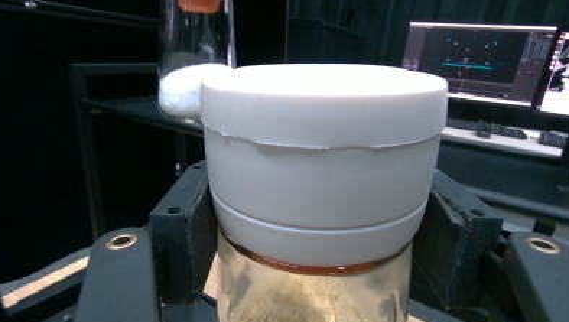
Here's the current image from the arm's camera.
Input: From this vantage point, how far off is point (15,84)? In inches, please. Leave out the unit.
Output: 31.0
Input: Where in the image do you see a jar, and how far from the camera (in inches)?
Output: (322,173), 2.4 in
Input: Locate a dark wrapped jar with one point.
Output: No dark wrapped jar in this image.
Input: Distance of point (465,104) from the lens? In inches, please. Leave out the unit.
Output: 75.6
